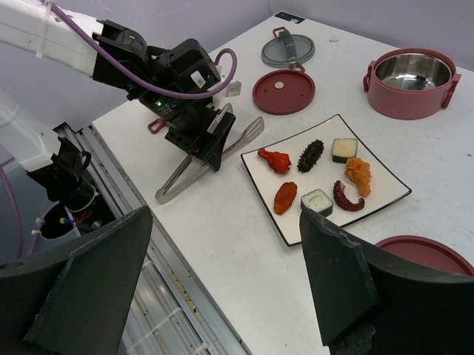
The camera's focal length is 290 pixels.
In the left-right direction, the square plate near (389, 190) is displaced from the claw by 10 inches to the right.
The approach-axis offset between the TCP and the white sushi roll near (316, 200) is 7 inches.
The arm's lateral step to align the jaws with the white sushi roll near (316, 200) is 5 inches to the right.
